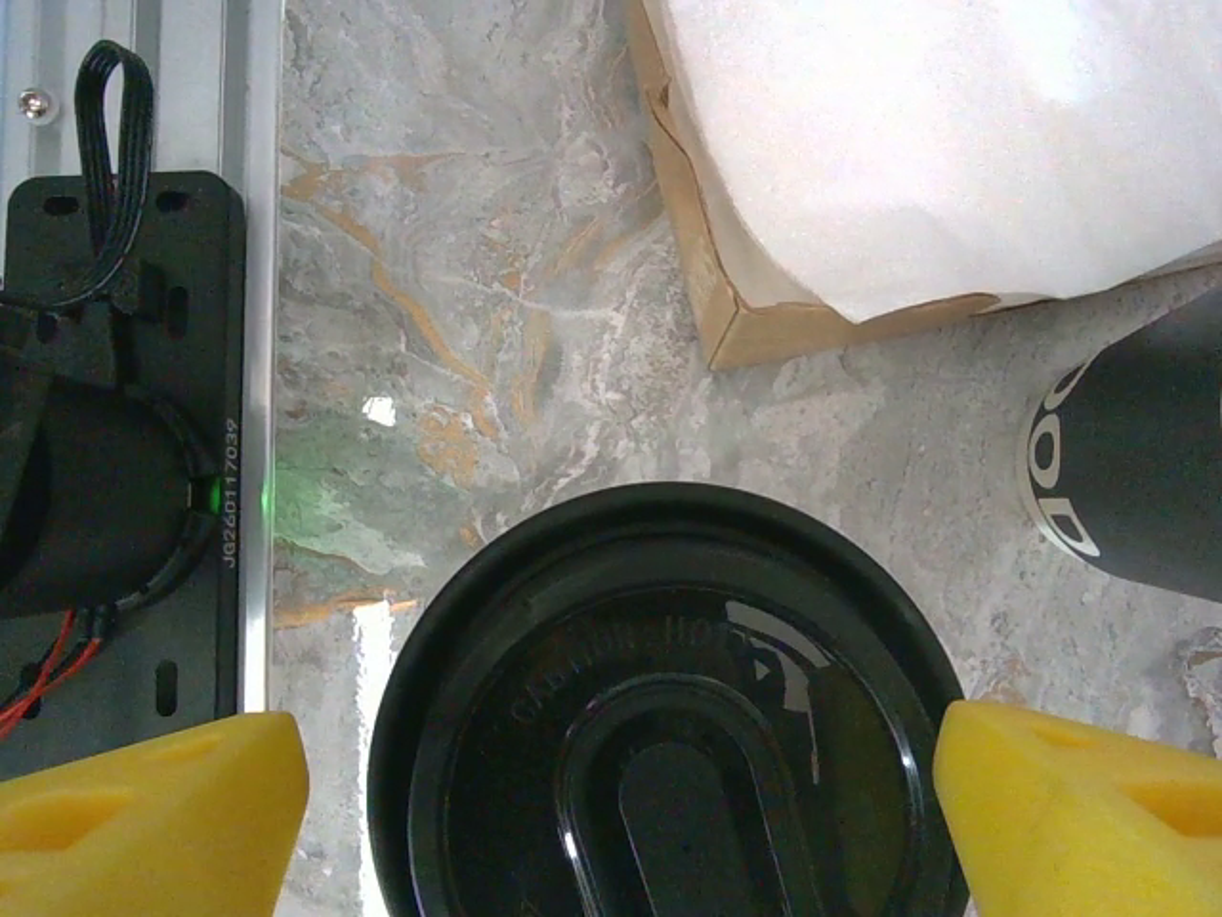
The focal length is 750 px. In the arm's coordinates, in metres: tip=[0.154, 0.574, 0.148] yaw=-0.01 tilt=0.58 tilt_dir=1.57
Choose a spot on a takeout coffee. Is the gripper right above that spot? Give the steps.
Takeout coffee: pixel (669, 736)
Where the gripper would land: (621, 713)
Offset right in the image ~ 0.007 m
Offset up in the image ~ -0.004 m
Image right, in the arm's axes = (cos(yaw), sin(yaw)) = (cos(-0.01), sin(-0.01)) = (1.000, -0.010)
Image up, in the arm's axes = (-sin(yaw), cos(yaw)) = (0.010, 1.000)
Move = offset right * image right + offset up * image up = 0.007 * (1.000, -0.010) + (-0.004) * (0.010, 1.000) = (0.007, -0.004) m
Goal = tip + move = (0.154, 0.574) + (0.007, -0.004) = (0.161, 0.570) m
Distance to move = sqrt(0.007**2 + (-0.004)**2) = 0.008 m
Lined up (within 0.02 m)? 0.008 < 0.02, so yes
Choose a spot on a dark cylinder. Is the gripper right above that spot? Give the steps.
Dark cylinder: pixel (1137, 469)
Where the gripper would land: (621, 713)
Offset right in the image ~ 0.109 m
Offset up in the image ~ 0.039 m
Image right, in the arm's axes = (cos(yaw), sin(yaw)) = (cos(-0.01), sin(-0.01)) = (1.000, -0.010)
Image up, in the arm's axes = (-sin(yaw), cos(yaw)) = (0.010, 1.000)
Move = offset right * image right + offset up * image up = 0.109 * (1.000, -0.010) + 0.039 * (0.010, 1.000) = (0.109, 0.038) m
Goal = tip + move = (0.154, 0.574) + (0.109, 0.038) = (0.263, 0.612) m
Distance to move = sqrt(0.109**2 + 0.038**2) = 0.115 m
Lined up (within 0.02 m)? 0.115 >= 0.02, so no
